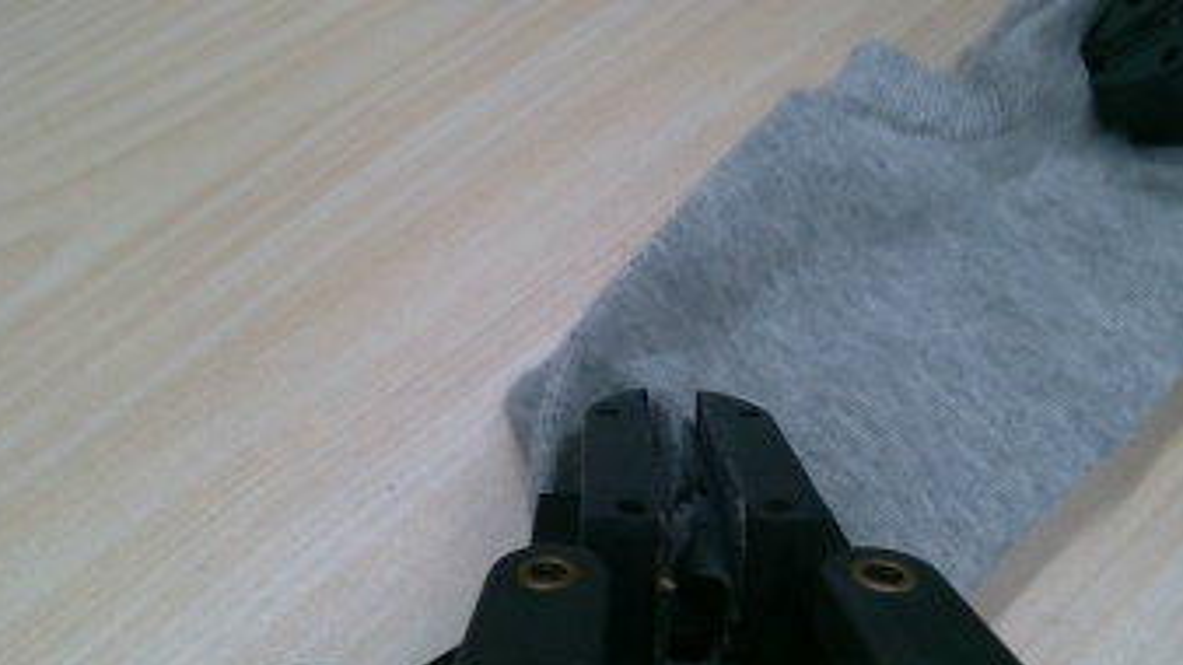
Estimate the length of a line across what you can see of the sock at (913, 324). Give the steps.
True size ≈ 8.2 cm
Opposite edges: (731, 152), (1079, 482)
Apparent size = √((1079 − 731)² + (482 − 152)²) = 480 px
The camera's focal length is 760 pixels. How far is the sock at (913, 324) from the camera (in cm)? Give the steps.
Depth = focal length × true size ÷ apparent size = 760 × 8.2 ÷ 480 = 13.0 cm
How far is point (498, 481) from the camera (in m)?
0.129
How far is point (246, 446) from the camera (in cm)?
13.4
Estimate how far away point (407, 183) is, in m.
0.164
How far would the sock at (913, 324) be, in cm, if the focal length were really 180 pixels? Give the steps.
Depth = focal length × true size ÷ apparent size = 180 × 8.2 ÷ 480 = 3.1 cm
